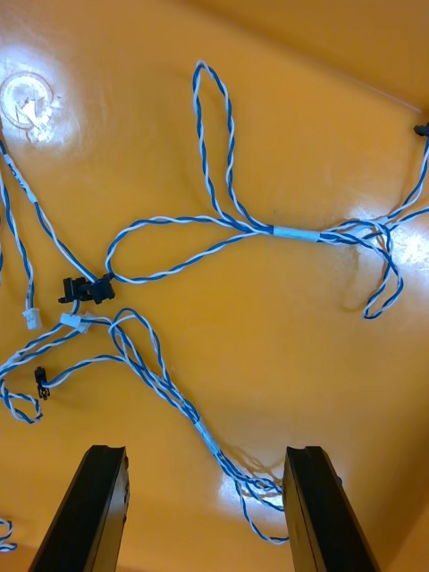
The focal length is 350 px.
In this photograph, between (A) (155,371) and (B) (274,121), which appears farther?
(A) (155,371)

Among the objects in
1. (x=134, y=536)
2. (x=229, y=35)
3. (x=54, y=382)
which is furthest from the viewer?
(x=134, y=536)

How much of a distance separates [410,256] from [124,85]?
0.466 feet

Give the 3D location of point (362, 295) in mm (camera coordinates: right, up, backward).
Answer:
(72, -4, -162)

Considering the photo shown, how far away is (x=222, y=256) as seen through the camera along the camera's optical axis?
6.03 inches

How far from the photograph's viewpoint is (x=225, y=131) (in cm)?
14.2

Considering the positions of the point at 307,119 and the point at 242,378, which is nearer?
the point at 307,119

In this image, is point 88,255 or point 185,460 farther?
point 185,460

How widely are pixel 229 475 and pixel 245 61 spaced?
187mm

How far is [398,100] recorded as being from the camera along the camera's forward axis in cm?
14.4

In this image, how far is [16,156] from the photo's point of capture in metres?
0.138

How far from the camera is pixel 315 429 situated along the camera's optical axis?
17.8cm

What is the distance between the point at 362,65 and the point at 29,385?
7.76 inches

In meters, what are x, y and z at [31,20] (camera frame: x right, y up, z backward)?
(-0.064, 0.098, -0.128)

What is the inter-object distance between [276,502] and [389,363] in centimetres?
9.6

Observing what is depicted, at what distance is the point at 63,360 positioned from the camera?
0.159m

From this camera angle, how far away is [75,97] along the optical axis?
135mm

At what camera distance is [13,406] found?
163 mm

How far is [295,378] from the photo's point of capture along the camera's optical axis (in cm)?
17.0

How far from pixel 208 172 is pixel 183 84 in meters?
0.035

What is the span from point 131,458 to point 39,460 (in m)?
0.045

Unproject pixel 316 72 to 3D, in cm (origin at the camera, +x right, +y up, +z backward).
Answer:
(4.4, 8.5, -13.9)

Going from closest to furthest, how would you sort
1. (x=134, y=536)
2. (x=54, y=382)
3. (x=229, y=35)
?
(x=229, y=35) → (x=54, y=382) → (x=134, y=536)
